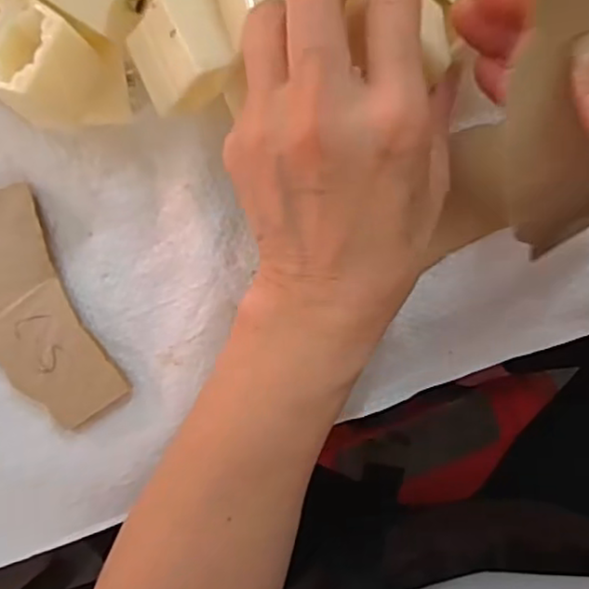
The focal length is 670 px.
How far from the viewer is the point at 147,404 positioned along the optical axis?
320 millimetres

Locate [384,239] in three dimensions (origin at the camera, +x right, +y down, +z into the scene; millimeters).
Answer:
(30, -18, 224)

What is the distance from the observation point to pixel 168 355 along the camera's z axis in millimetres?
316

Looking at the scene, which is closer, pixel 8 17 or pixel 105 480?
pixel 8 17

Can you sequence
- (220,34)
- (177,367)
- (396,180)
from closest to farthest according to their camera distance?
(396,180), (220,34), (177,367)

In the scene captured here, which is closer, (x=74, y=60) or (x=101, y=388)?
(x=74, y=60)

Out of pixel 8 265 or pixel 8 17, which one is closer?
pixel 8 17

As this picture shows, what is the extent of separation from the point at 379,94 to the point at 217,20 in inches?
3.24

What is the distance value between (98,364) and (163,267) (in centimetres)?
5.4

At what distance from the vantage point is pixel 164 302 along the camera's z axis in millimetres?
317

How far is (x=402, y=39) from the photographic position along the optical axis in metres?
0.212

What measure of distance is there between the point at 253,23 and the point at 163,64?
1.74 inches

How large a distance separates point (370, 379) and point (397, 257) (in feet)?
0.339

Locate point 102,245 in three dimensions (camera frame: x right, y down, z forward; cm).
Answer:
(-9.0, -2.2, 32.9)

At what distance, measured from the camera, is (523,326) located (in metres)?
0.314

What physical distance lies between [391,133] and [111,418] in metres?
0.198

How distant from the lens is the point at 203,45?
25.3 centimetres

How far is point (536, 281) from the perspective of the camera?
0.304 metres

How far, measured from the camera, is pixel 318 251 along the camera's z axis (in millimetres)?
230

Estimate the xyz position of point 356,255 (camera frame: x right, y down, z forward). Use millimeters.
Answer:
(21, -13, 226)

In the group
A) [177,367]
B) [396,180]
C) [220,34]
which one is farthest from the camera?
[177,367]

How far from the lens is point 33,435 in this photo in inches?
13.03

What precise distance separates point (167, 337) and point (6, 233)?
8.6 cm
